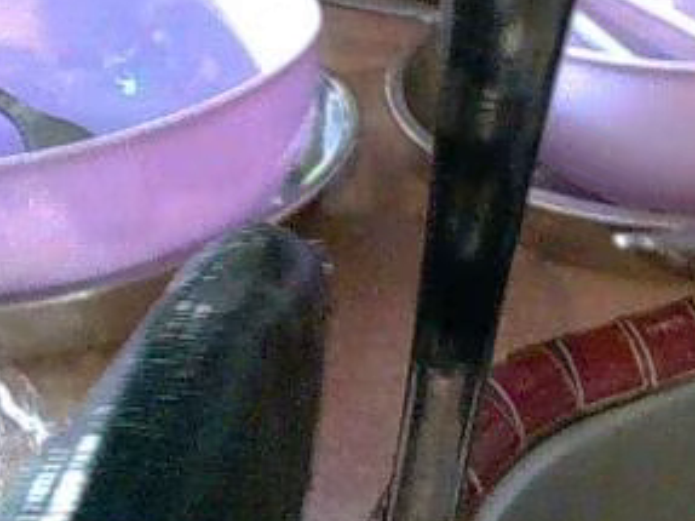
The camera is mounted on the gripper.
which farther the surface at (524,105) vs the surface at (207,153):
The surface at (207,153)
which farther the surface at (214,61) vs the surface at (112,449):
The surface at (214,61)
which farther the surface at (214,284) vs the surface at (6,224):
The surface at (6,224)
